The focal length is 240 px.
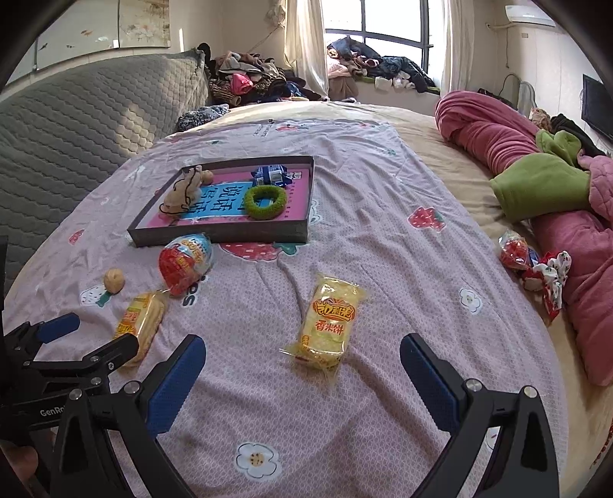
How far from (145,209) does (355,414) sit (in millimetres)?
449

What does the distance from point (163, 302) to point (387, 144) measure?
2.112 ft

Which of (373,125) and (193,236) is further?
(373,125)

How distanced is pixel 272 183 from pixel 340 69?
8.194ft

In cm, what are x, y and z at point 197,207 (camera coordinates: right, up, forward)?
(-19.2, 11.0, 38.4)

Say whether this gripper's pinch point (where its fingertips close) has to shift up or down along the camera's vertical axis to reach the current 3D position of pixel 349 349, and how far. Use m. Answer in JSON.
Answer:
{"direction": "down", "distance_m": 0.032}

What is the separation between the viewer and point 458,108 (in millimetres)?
543

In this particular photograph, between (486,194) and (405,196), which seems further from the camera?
(486,194)

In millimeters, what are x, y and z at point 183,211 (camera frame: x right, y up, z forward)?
(-212, 99, 367)

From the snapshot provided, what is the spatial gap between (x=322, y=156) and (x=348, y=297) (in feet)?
1.309

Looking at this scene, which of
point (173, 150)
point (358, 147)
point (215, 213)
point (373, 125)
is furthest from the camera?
point (373, 125)

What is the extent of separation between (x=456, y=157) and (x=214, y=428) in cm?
83.9

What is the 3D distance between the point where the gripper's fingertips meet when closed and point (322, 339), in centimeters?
5.2

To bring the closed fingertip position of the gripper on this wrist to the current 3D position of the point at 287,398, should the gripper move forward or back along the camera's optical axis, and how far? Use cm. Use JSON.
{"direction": "forward", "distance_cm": 3.5}

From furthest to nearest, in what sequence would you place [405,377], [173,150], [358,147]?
[173,150]
[358,147]
[405,377]

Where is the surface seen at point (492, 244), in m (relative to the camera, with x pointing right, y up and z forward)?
(0.298, 0.037, 0.285)

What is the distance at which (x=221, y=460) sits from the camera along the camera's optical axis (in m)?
0.124

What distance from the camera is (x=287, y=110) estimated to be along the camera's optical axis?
1077 millimetres

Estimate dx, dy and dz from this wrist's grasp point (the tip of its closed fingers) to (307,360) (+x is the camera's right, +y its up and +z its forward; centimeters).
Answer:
(0.1, -3.5, 4.3)

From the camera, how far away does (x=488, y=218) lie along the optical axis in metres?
0.349

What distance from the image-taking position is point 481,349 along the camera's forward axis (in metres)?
0.170

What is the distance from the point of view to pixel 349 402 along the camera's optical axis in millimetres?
161

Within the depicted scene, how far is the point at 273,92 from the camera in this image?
1.495 metres

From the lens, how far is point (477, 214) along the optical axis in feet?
1.167

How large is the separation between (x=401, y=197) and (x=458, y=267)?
0.174m

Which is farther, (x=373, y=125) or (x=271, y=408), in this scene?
(x=373, y=125)

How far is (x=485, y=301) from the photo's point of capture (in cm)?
20.9
